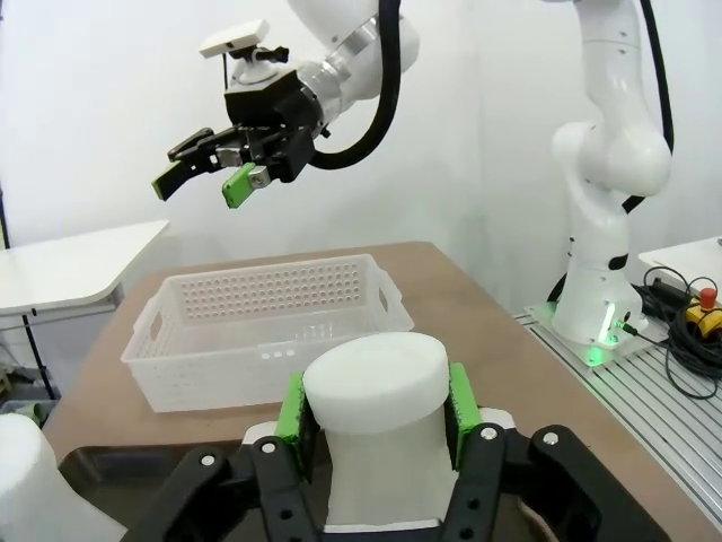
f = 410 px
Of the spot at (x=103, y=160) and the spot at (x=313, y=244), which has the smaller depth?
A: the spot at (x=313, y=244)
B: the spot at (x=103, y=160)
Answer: B
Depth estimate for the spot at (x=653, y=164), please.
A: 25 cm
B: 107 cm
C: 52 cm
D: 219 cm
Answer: C
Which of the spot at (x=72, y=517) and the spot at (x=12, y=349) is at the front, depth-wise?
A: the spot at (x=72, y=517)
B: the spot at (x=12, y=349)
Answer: A
